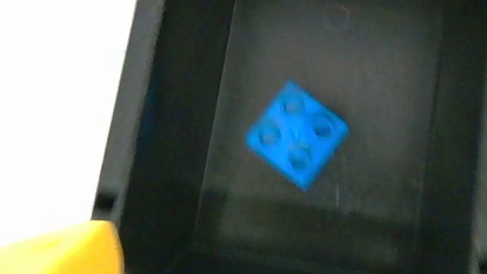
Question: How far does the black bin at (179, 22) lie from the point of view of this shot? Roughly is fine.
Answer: 0.16 m

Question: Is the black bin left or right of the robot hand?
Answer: left

